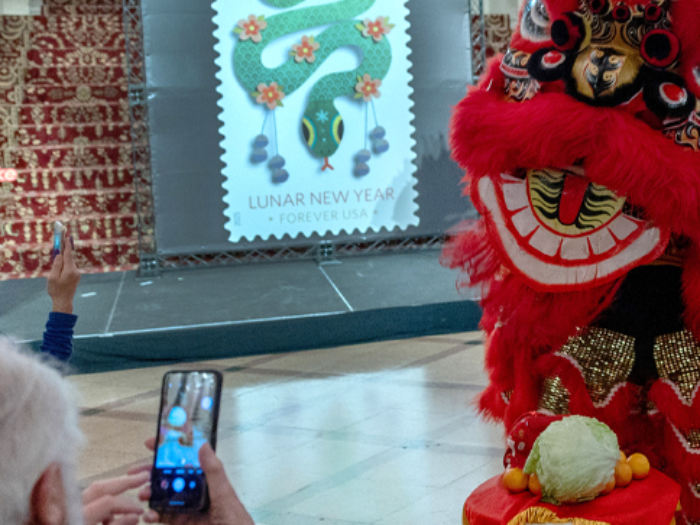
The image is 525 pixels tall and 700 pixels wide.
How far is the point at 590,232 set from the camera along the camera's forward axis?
2.30m

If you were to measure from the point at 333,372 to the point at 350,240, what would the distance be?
3.05m

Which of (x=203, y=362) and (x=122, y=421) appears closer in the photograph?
(x=122, y=421)

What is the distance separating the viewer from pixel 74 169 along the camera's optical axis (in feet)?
27.4

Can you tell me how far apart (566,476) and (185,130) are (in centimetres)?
618

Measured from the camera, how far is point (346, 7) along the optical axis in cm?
806

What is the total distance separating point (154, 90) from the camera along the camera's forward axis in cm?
771

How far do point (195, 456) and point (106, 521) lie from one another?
16 centimetres

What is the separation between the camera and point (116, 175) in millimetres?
8427

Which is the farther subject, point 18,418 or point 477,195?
point 477,195

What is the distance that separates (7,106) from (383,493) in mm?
6041

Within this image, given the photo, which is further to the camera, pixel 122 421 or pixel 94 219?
pixel 94 219

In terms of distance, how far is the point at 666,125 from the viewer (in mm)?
2268

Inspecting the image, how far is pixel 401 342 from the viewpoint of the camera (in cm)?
598

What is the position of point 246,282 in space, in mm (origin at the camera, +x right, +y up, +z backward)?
(-687, -134, -6808)

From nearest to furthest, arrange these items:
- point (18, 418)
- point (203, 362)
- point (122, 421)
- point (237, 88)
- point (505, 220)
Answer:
point (18, 418) → point (505, 220) → point (122, 421) → point (203, 362) → point (237, 88)

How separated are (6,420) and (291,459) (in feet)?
9.37

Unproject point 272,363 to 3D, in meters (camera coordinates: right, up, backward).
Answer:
(-0.41, -0.54, -5.41)

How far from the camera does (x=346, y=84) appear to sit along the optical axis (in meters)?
8.08

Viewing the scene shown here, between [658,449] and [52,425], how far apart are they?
1.82m

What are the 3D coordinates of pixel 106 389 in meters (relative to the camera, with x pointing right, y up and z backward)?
(-1.04, -0.54, -4.37)

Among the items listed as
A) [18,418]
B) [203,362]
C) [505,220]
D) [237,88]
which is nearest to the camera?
[18,418]

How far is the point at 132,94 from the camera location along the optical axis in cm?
805
